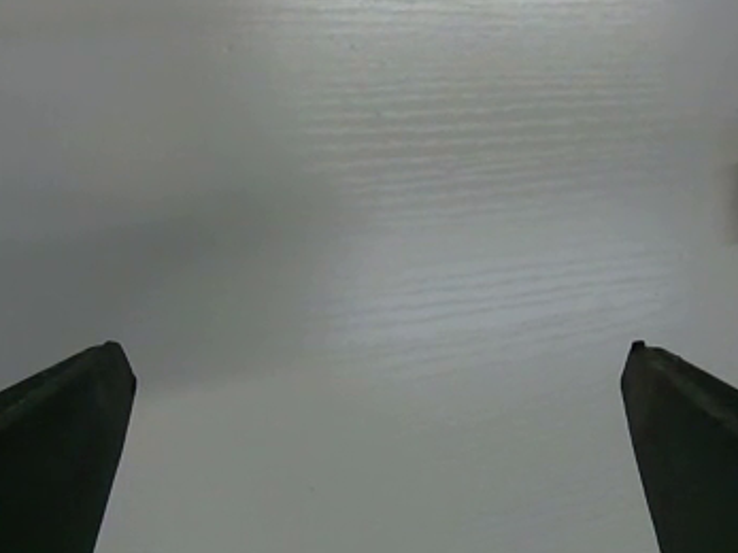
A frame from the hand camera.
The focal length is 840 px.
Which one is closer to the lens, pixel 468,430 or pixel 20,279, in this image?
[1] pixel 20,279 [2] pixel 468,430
1
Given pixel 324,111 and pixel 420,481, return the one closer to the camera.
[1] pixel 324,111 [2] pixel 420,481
1
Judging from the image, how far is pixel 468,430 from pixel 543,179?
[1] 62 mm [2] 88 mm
2
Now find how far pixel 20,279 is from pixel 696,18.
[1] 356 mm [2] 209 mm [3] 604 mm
2
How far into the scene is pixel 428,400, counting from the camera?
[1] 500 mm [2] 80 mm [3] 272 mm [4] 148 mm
3
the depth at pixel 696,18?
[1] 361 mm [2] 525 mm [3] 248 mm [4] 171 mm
3
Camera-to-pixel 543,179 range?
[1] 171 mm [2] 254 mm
2
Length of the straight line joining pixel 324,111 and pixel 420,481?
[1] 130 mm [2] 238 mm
1
